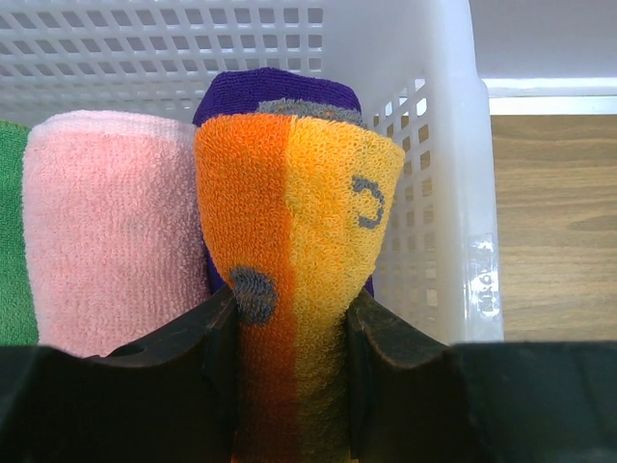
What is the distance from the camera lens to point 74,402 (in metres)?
0.040

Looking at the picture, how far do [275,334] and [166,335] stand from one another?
2.7cm

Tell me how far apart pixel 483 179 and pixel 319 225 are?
63 millimetres

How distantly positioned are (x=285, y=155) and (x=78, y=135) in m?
0.105

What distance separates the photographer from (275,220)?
0.093 meters

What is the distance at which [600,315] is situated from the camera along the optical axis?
22.4cm

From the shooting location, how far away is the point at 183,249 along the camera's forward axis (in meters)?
0.159

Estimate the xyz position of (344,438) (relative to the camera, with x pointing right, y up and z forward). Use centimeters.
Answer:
(0.9, -5.7, 10.6)

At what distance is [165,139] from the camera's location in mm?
157

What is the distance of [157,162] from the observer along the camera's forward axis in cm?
15.4

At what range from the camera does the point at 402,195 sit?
153 mm

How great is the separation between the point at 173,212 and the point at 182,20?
77 mm

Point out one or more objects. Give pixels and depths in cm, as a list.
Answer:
- purple roll (274,89): 15.5 cm
- pale pink roll (105,223): 14.5 cm
- orange towel (289,212): 9.2 cm

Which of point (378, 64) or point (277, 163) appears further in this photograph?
point (378, 64)

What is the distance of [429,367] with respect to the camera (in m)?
0.042

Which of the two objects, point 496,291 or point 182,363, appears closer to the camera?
point 182,363

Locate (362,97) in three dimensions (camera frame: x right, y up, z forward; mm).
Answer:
(23, 64, 174)

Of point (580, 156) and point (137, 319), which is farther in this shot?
point (580, 156)
